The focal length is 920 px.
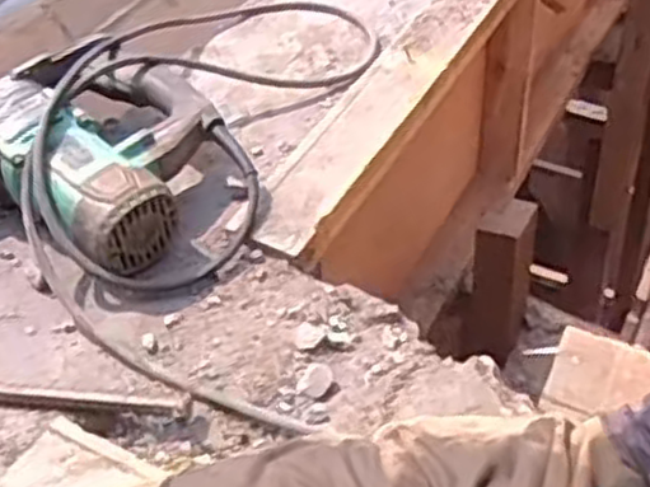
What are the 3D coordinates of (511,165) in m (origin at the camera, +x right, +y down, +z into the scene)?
(0.266, -0.112, 1.324)

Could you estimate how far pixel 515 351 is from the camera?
117.6 cm

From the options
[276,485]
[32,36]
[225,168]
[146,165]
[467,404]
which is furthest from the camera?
[32,36]

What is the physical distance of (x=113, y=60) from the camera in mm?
825

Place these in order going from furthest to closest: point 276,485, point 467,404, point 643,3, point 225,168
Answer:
point 643,3 > point 225,168 > point 467,404 > point 276,485

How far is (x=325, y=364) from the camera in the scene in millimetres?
672

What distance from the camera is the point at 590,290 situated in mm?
2166

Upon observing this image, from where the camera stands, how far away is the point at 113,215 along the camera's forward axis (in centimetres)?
69.3

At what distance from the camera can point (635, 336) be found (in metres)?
2.565

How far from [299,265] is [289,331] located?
6.9cm

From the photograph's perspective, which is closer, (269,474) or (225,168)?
(269,474)

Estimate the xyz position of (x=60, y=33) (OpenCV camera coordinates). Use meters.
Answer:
(-0.347, -0.275, 1.172)

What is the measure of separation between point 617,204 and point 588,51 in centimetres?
34.7

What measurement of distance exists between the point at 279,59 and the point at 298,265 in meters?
0.305

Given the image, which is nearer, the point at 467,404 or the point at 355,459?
the point at 355,459

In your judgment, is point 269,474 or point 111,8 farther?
point 111,8

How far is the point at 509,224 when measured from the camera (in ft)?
3.457

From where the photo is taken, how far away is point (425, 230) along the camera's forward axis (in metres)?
1.256

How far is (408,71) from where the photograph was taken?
896 mm

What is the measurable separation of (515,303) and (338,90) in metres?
0.375

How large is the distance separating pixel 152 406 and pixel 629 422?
1.001 ft

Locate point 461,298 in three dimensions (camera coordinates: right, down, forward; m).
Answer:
(0.172, 0.068, 1.192)
